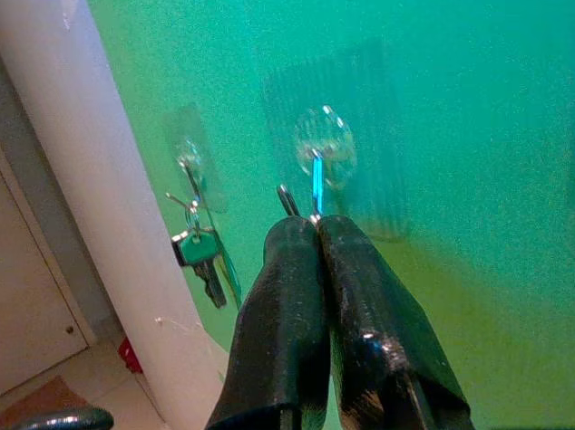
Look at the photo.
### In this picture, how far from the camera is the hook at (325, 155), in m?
0.117m

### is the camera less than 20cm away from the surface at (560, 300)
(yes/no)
yes

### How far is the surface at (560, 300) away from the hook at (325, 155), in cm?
7.1cm

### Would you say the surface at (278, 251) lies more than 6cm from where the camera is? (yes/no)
yes

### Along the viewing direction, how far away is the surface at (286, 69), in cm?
11.5cm

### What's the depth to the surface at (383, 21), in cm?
8.5cm

